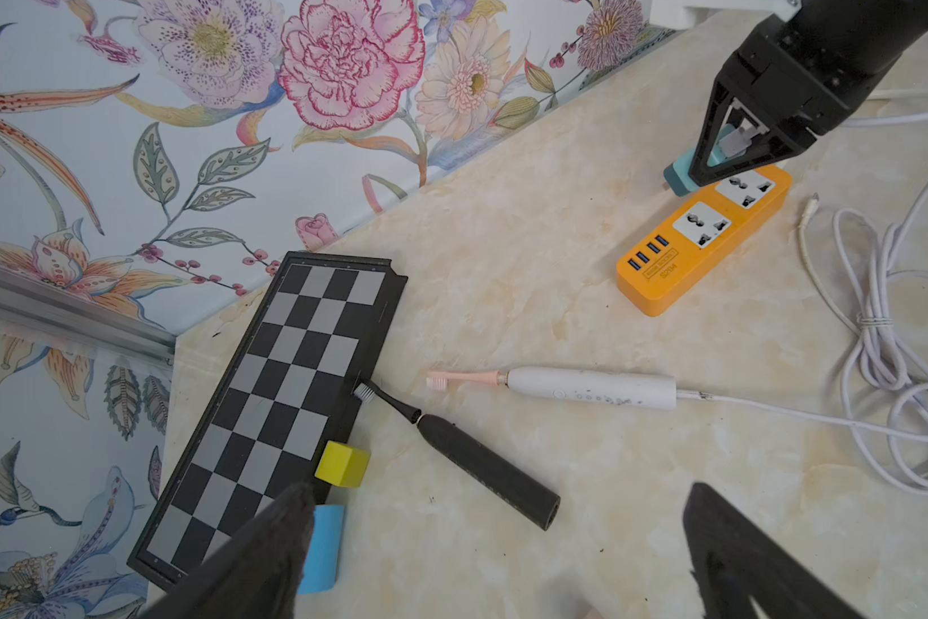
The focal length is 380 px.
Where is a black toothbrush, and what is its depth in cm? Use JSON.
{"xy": [496, 473], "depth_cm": 29.6}
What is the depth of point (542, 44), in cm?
45.4
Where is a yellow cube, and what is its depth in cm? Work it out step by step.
Position in the image: (342, 468)
Endpoints: (321, 458), (364, 473)
Size in pixels = √((364 − 321)² + (473 − 458)²) = 46 px
Physical size ≈ 4.0 cm
Depth = focal length × physical size / size in pixels = 380 × 4.0 / 46 = 33.0 cm
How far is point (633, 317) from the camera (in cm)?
34.0
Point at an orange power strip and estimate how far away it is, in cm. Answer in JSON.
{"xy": [722, 213], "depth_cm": 31.9}
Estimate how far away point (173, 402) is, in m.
0.472
